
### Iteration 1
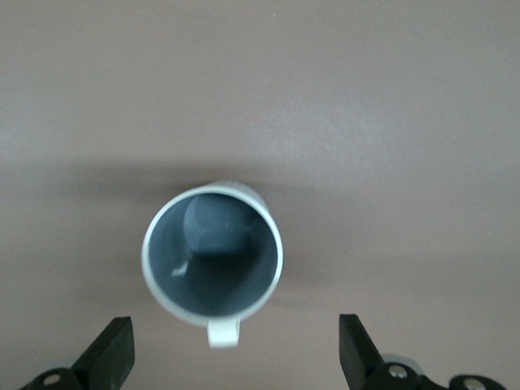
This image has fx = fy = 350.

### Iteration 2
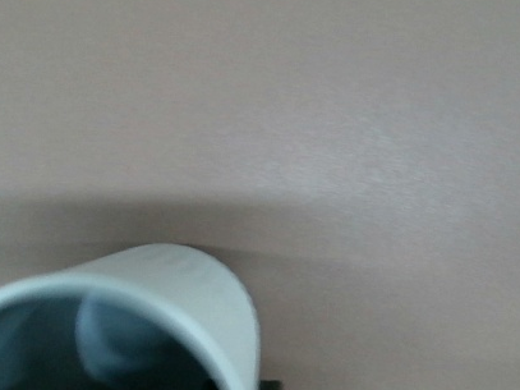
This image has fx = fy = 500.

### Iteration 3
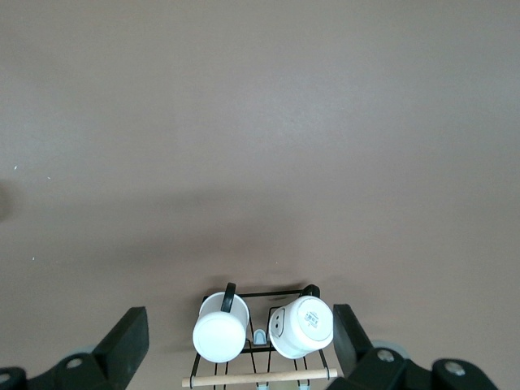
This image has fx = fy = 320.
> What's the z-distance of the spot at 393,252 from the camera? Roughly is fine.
650 millimetres or so.
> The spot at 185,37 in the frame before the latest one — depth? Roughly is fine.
It's about 198 millimetres away.
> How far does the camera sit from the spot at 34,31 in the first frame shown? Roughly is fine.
The camera is 275 millimetres from the spot at 34,31 in the first frame shown.
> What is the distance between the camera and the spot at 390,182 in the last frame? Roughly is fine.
Around 625 millimetres.
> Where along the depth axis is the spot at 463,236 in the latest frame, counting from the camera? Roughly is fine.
That's 647 millimetres.
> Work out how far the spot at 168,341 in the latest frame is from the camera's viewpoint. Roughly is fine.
The spot at 168,341 in the latest frame sits about 672 millimetres away.
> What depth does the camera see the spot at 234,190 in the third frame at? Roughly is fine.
That's 621 millimetres.
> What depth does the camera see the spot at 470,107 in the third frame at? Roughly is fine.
604 millimetres or so.
